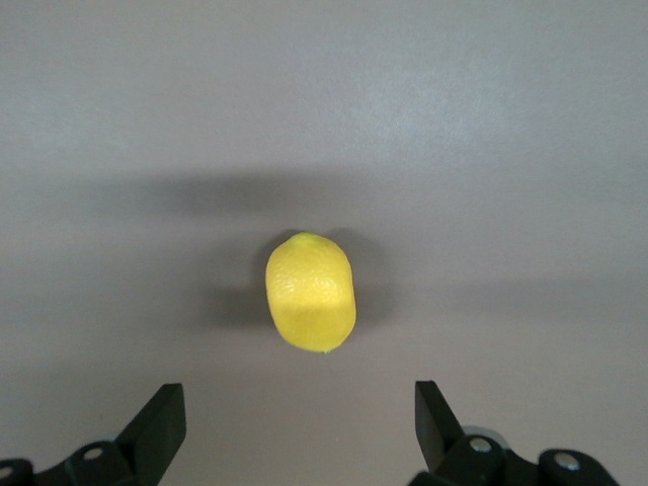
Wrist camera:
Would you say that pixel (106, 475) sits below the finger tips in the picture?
Yes.
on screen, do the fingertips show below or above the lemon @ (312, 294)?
In the image, the fingertips are below the lemon @ (312, 294).
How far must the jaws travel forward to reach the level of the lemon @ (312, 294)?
Around 3.1 inches forward.
